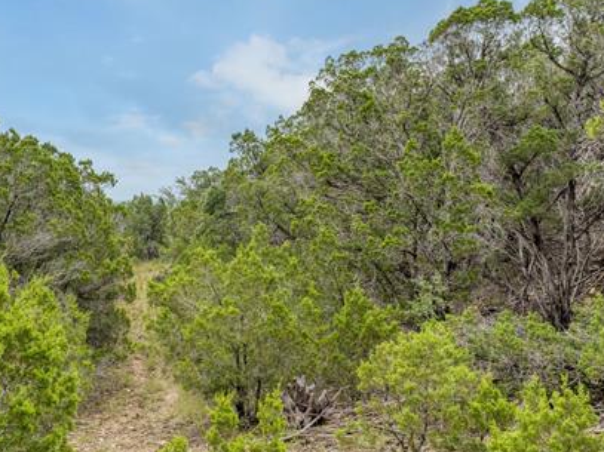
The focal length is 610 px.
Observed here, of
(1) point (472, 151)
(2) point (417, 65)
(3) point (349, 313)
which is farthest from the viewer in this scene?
(2) point (417, 65)

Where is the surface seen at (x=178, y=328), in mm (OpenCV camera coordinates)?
(-2239, 1782, 10433)

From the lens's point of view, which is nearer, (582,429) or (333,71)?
(582,429)

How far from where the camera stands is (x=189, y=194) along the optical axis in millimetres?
27419

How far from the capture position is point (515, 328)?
983 cm

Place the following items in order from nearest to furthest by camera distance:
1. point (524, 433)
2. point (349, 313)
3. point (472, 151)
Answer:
point (524, 433), point (349, 313), point (472, 151)

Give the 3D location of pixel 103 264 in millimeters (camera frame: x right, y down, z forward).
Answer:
(-4798, 916, 13760)

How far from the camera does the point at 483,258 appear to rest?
43.2 feet

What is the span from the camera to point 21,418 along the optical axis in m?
3.94

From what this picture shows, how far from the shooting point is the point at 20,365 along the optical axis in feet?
13.6

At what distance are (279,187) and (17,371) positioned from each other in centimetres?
1241

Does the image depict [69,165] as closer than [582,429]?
No

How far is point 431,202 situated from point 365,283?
86.7 inches

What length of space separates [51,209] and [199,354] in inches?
230

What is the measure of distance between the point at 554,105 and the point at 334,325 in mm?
6804

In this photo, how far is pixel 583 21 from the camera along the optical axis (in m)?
12.5

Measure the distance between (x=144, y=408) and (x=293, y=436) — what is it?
3.66m

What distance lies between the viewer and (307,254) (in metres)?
12.8

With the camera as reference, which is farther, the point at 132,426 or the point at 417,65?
the point at 417,65

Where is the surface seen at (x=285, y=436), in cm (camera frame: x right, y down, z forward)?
(-36, 308, 915)

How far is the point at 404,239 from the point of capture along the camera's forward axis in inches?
494

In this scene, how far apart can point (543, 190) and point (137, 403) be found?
29.1ft

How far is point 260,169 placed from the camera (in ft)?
69.5
